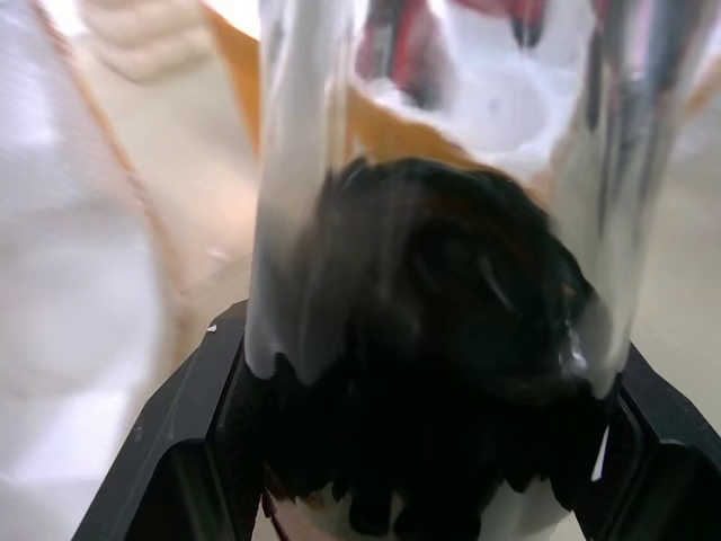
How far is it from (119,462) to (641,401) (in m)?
0.072

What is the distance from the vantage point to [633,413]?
64 millimetres

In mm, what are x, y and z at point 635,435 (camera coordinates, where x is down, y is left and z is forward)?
(23, -38, 61)

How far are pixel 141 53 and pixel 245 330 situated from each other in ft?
1.233

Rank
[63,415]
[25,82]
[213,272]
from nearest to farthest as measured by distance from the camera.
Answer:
[25,82] → [63,415] → [213,272]

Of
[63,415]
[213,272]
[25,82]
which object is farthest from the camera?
[213,272]

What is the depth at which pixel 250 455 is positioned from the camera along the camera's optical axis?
6.4 cm

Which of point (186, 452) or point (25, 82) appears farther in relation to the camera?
point (25, 82)

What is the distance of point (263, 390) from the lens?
6.4 centimetres

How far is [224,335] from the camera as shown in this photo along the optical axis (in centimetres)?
7.3

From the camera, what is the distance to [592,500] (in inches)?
2.58

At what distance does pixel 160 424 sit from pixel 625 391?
0.067 meters

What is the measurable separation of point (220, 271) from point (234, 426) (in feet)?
0.552

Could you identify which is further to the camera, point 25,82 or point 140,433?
point 25,82

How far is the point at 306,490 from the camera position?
63mm

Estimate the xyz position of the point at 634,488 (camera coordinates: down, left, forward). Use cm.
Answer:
(2.9, -3.7, 6.0)

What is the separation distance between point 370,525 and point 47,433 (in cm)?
15.7

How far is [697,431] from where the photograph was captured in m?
0.060

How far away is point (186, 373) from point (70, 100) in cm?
12.1

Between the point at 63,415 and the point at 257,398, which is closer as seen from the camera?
the point at 257,398

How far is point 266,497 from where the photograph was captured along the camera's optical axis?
6.8cm

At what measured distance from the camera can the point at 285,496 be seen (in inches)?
2.56

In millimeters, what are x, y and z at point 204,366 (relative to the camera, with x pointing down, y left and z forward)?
(14, 23, 67)
